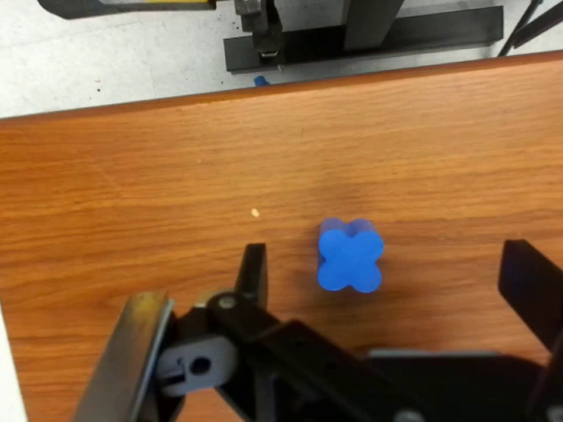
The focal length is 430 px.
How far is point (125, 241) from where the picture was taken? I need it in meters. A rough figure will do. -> 0.30 m
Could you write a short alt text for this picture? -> A robot gripper's view of a blue, four-lobed object and its surroundings.
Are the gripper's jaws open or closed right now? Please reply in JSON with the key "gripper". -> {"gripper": "open"}
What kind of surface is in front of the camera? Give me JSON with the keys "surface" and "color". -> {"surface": "wood-grain tabletop", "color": "brown"}
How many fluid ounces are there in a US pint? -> There are 16 US fluid ounces in a US pint.
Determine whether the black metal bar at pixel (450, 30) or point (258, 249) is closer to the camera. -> point (258, 249)
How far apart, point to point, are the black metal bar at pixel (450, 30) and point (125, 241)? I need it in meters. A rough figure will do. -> 0.83 m
